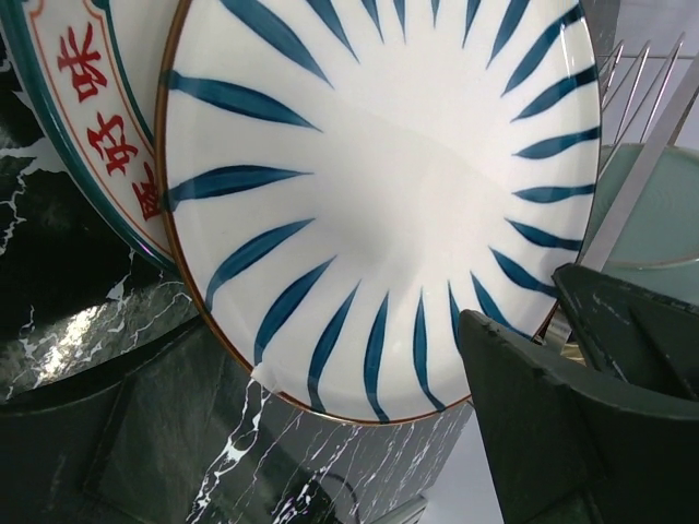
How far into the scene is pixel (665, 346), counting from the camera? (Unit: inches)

roughly 7.6 in

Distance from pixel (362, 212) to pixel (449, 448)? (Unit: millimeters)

roughly 773 mm

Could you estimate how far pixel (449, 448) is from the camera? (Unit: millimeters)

roughly 817 mm

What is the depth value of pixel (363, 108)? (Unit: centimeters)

roughly 15.3 cm

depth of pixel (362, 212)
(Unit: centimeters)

roughly 16.5 cm

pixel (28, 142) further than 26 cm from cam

no

